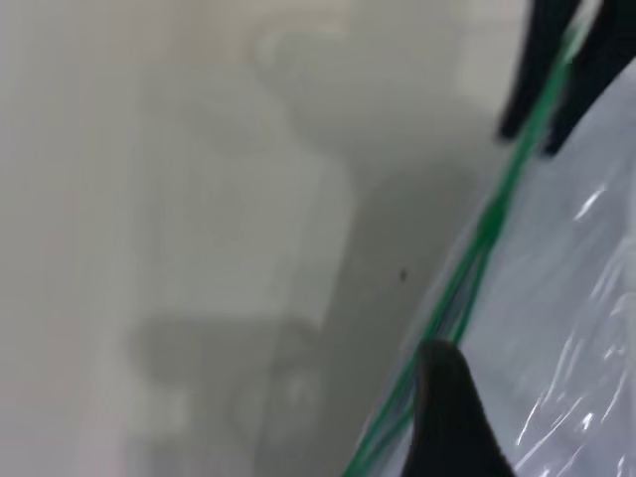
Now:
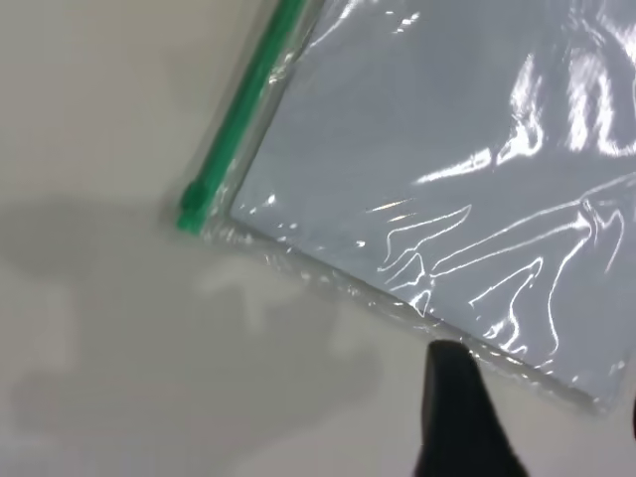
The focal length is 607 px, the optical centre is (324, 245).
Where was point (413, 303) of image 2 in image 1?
out of view
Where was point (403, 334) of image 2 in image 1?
out of view
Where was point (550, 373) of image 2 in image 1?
out of view
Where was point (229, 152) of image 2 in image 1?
out of view
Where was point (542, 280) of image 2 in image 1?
out of view
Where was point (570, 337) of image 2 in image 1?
out of view
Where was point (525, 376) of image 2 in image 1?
out of view
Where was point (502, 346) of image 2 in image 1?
out of view
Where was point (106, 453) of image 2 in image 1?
out of view
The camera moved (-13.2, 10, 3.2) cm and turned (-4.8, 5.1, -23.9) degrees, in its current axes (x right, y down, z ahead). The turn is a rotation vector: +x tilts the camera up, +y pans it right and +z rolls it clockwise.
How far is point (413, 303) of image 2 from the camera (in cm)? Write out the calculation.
Same point in image 1: out of view, so can't triangulate
Depth ≈ 29.4 cm
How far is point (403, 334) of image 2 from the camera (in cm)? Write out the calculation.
Same point in image 1: out of view, so can't triangulate
Depth ≈ 29.4 cm
